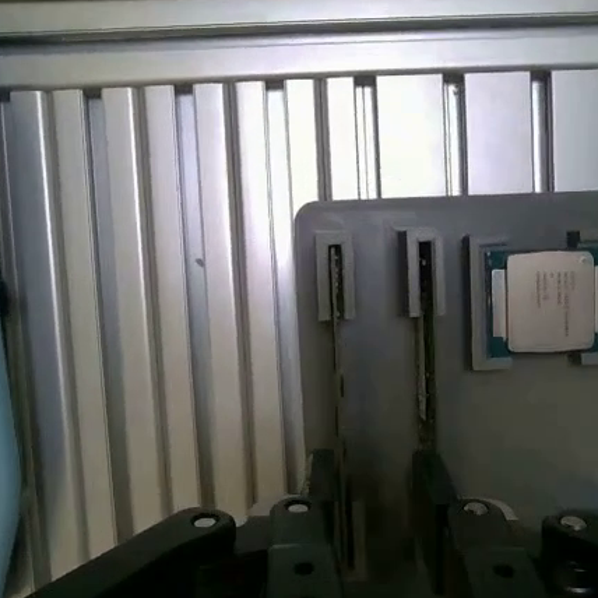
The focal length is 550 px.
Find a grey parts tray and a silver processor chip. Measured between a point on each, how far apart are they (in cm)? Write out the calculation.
Grey parts tray: at (547, 435), depth ~ 24.8 cm
Silver processor chip: at (552, 313), depth ~ 23.1 cm
Difference in the image plane ~ 5.6 cm
Depth difference = 24.8 - 23.1 = 1.7 cm
Straight-line distance = sqrt(difference in the image plane**2 + depth difference**2) = sqrt(5.6**2 + 1.7**2) = 5.9 cm
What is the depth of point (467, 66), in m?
0.244
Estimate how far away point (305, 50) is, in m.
0.241
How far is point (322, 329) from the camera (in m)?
0.243
